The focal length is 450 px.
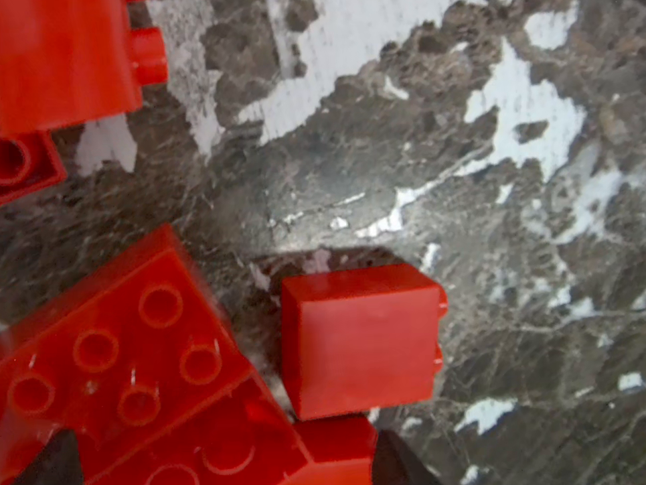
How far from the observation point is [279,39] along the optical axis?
105 millimetres

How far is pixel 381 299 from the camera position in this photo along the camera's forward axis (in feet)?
0.391

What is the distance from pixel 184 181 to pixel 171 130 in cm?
1.2

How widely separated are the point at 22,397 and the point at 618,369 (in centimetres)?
18.6

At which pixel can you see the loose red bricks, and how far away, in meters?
(97,375), 0.093 meters

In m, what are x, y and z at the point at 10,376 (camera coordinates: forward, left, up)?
(0.085, 0.065, -0.027)

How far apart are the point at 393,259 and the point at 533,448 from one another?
91mm

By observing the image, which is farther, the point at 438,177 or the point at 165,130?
the point at 438,177

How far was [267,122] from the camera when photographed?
0.362ft

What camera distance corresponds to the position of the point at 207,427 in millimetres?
111

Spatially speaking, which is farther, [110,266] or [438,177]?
[438,177]

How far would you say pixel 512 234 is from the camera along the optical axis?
0.486 feet

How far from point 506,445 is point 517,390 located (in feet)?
0.065

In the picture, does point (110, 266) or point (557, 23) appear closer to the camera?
point (110, 266)

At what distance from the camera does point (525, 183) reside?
144mm

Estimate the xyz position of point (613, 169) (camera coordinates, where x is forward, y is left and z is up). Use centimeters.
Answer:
(15.4, -8.3, 2.2)

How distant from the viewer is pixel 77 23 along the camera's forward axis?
54 millimetres

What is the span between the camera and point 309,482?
0.422ft
